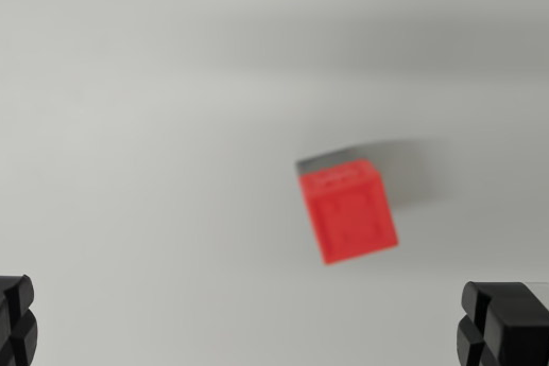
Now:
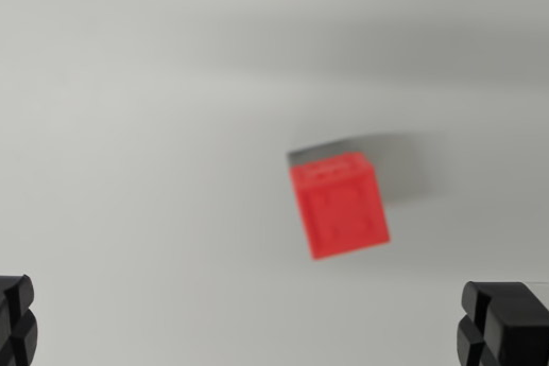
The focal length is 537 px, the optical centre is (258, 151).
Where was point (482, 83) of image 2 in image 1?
[483, 89]
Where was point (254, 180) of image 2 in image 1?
[264, 189]
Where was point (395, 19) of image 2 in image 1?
[397, 29]
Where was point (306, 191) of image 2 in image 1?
[315, 199]
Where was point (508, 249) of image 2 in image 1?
[513, 250]
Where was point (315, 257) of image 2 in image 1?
[326, 262]
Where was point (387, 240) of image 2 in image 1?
[395, 244]
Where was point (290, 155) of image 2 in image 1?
[299, 164]
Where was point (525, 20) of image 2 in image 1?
[523, 27]
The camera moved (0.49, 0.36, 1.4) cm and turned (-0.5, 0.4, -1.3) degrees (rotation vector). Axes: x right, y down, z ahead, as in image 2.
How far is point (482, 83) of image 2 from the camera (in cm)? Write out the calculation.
In image 1: (483, 89)
Lens distortion: small
With the camera's turn undone = (483, 89) rotated by (0.5, -0.4, 1.3) degrees = (480, 90)
Shift in y = 90 - 83 = 7 px, too small to triangulate
Depth ≈ 44.7 cm
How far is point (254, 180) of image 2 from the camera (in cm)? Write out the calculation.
In image 1: (264, 189)
Lens distortion: small
With the camera's turn undone = (264, 189) rotated by (0.5, -0.4, 1.3) degrees = (259, 184)
Shift in x = 259 - 254 = 5 px, too small to triangulate
Depth ≈ 45.9 cm
